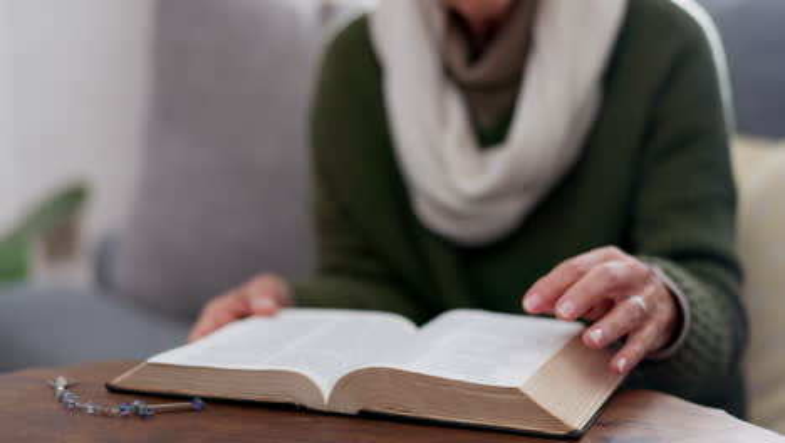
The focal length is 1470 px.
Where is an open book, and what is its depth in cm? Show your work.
Pixel: (395, 370)
Opposite edges: (113, 380), (621, 380)
Size in pixels = 621 - 113 = 508 px
Physical size ~ 34.0 cm
Distance from the camera = focal length * physical size / size in pixels = 1470 * 34.0 / 508 = 98.4 cm
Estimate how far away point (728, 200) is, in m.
1.27
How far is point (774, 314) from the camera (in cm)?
132.8
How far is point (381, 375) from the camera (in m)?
0.94
